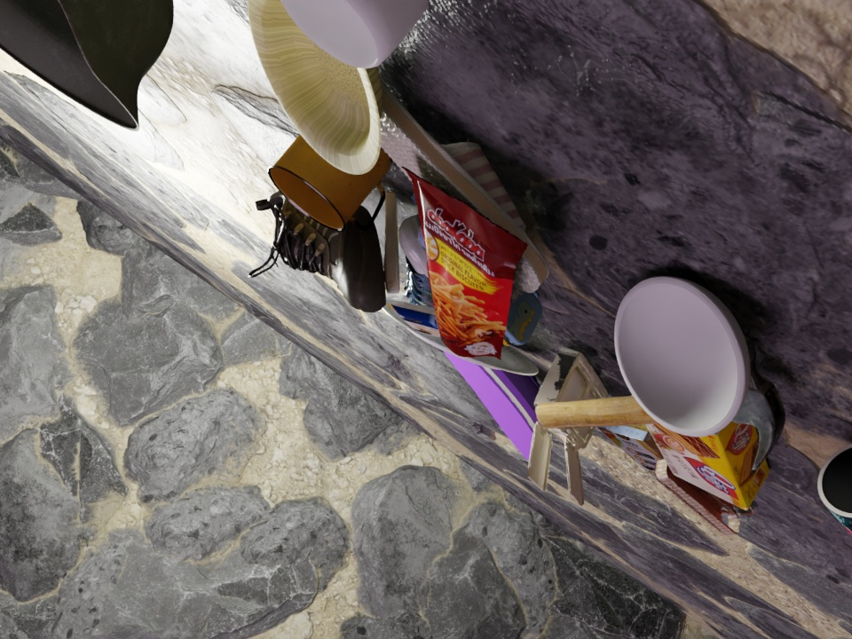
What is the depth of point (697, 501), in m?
1.139
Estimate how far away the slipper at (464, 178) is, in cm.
76.8
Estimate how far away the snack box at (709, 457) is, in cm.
96.2
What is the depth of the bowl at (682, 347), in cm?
74.1
